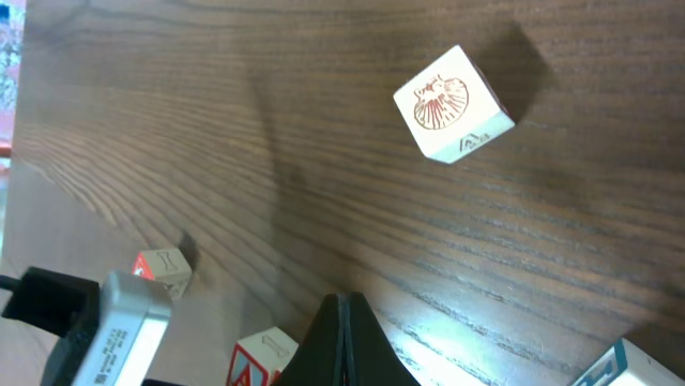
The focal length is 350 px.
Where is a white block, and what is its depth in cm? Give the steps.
Position in the image: (453, 112)
Edge pixels: (413, 133), (487, 84)
Size in pixels = √((487 - 413)² + (133 - 84)²) = 89 px
Physical size ≈ 3.0 cm
Distance = focal length × physical size / size in pixels = 350 × 3.0 / 89 = 11.8 cm
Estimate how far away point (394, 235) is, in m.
0.17
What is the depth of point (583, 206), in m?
0.12
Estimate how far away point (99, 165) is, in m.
0.39
